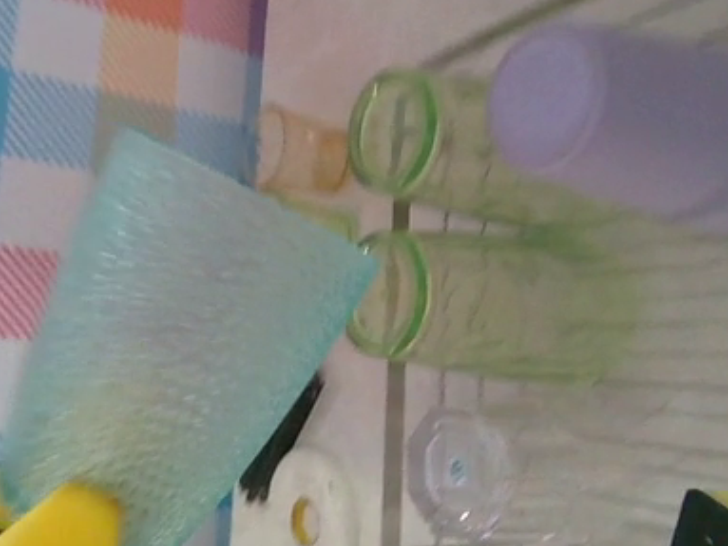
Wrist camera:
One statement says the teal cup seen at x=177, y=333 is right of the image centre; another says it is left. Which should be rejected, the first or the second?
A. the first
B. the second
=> A
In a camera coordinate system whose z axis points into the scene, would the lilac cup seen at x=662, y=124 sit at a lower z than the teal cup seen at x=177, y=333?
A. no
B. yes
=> A
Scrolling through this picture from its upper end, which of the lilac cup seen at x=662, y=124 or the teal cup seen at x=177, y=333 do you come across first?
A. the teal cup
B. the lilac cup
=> B
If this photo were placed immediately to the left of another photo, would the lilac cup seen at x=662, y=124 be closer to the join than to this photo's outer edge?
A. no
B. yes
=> B
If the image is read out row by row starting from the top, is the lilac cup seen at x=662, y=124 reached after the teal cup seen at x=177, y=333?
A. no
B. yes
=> A
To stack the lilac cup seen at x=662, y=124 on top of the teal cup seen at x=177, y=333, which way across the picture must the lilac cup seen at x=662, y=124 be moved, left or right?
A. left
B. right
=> A
